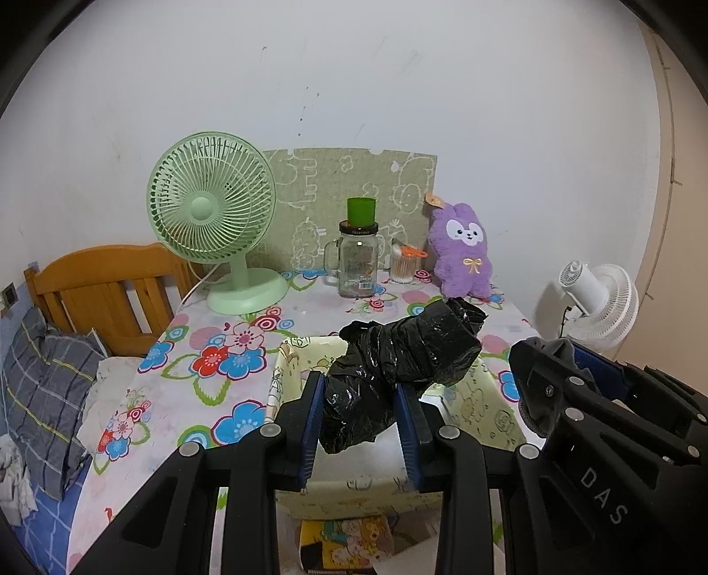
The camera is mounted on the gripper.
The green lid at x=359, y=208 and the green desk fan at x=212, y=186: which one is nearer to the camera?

green desk fan

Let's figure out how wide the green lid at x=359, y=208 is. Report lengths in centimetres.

4.9

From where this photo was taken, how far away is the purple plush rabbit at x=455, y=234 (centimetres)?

53.2

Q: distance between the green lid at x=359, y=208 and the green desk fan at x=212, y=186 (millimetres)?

251

